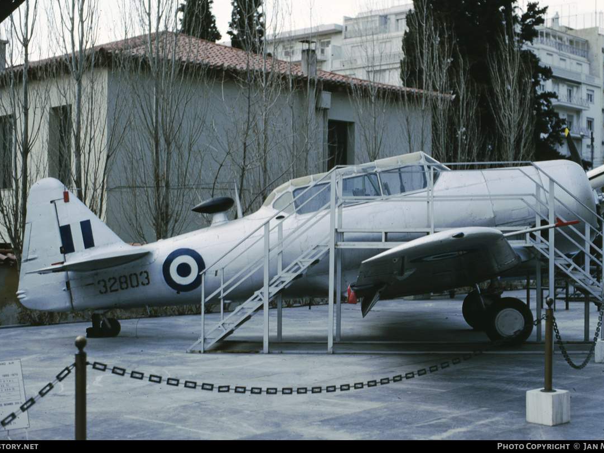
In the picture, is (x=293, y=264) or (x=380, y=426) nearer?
(x=380, y=426)

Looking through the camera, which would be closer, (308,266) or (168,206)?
(308,266)

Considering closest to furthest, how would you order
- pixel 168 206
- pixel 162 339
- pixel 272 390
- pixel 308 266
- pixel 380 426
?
pixel 380 426 → pixel 272 390 → pixel 308 266 → pixel 162 339 → pixel 168 206

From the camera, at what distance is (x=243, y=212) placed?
20.5 metres

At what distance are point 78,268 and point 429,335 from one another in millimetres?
6563

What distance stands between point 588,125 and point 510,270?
64.1 meters

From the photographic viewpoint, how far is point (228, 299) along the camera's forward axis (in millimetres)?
11887

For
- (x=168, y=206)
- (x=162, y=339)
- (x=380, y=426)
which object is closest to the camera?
(x=380, y=426)

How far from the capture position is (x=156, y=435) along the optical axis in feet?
19.0

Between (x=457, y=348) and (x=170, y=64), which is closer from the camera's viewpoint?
(x=457, y=348)

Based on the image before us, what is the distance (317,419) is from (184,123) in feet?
50.6

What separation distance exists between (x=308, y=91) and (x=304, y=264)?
1437cm

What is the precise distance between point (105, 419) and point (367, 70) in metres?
20.6

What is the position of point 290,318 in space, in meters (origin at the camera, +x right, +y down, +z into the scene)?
(-0.29, 2.28, 16.45)

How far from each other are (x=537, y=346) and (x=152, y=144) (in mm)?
11814

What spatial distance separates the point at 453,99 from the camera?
28809 millimetres

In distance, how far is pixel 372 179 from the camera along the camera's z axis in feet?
37.0

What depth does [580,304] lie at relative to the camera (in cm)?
2054

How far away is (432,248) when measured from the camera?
8.61 m

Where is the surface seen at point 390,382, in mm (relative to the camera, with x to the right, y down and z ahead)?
(1085, 1908, 8153)

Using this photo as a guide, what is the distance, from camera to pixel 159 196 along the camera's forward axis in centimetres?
1826

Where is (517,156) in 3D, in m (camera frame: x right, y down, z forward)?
(9.38, -3.04, 28.94)

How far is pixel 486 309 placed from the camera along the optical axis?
35.1 ft
